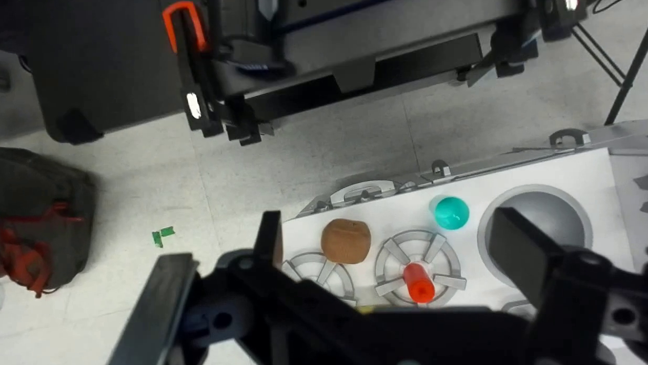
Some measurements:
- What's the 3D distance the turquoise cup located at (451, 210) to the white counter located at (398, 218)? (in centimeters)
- around 9.6 cm
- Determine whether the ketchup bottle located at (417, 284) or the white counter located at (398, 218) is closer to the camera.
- the ketchup bottle
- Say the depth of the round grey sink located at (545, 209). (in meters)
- around 0.608 m
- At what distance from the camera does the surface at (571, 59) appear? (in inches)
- around 39.3 in
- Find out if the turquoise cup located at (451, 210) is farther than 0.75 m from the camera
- no
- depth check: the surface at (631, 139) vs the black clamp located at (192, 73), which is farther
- the surface at (631, 139)
